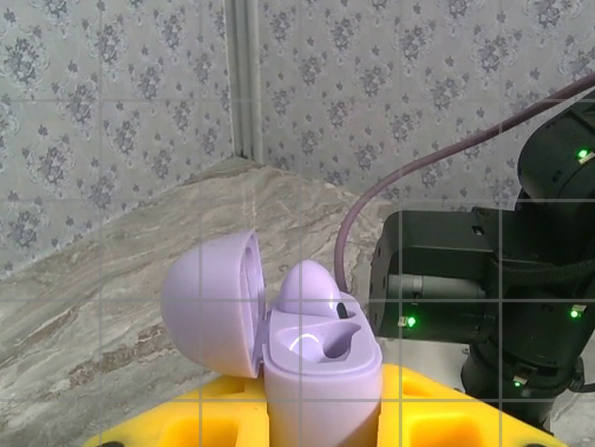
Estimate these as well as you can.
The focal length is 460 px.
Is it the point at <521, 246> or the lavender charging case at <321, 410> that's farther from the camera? the point at <521, 246>
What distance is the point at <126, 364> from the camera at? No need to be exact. 45 centimetres
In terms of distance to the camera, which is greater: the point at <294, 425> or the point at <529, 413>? the point at <529, 413>
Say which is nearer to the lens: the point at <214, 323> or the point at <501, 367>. the point at <214, 323>
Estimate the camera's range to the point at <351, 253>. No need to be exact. 62 centimetres
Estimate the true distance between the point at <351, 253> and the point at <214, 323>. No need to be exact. 55 centimetres
